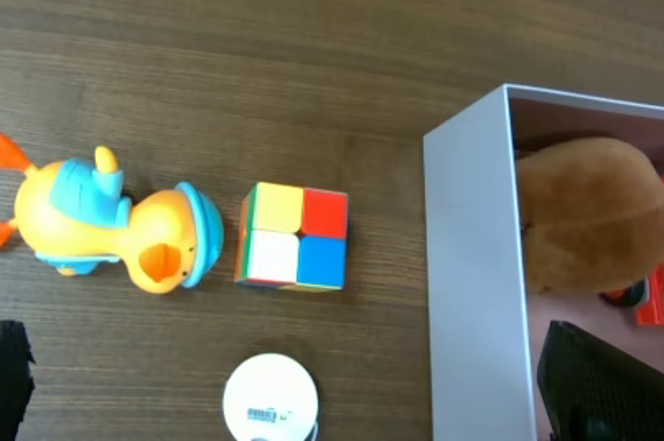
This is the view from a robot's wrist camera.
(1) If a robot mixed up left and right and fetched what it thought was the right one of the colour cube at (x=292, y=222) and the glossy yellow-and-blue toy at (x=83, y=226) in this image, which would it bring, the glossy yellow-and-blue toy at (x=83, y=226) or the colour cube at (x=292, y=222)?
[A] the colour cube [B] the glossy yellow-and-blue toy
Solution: B
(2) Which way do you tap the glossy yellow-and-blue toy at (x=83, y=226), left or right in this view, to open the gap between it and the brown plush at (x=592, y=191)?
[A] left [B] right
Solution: A
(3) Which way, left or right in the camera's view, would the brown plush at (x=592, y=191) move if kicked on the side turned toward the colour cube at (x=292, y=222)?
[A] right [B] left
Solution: A
